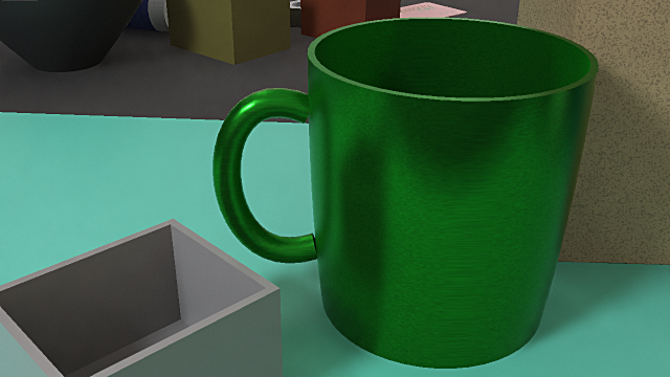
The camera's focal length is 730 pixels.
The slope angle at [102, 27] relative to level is 53 deg.
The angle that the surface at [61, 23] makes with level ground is 55 deg.
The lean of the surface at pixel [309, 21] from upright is 0 deg.
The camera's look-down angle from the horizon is 27 deg.
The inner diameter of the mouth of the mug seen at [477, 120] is 0.09 meters.
